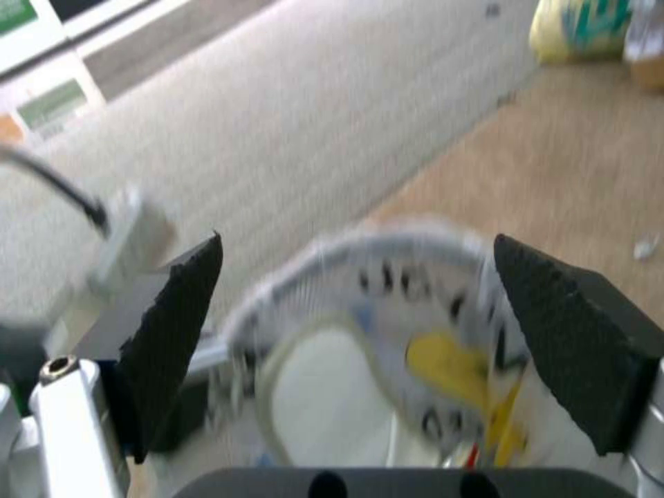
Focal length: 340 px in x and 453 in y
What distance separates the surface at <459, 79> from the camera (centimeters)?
Approximately 94 cm.
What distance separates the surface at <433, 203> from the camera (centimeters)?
Approximately 67 cm.
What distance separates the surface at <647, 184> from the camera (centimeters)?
Approximately 53 cm.
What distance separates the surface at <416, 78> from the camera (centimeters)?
Approximately 103 cm.
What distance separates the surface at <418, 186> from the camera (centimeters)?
Approximately 72 cm.
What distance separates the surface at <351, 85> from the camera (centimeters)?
Approximately 116 cm.
